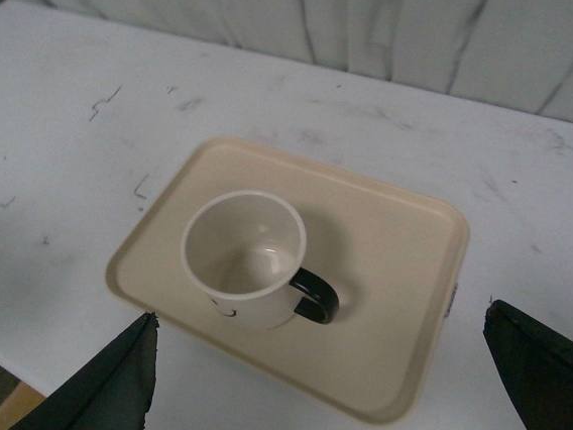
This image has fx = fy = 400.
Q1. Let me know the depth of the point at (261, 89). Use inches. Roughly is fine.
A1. approximately 21 in

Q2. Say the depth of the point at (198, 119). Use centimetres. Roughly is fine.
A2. approximately 51 cm

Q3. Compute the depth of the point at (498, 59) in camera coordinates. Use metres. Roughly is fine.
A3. approximately 0.41 m

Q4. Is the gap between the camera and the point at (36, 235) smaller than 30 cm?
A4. no

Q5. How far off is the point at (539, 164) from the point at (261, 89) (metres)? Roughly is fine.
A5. approximately 0.33 m

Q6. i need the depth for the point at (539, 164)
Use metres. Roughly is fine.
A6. approximately 0.42 m

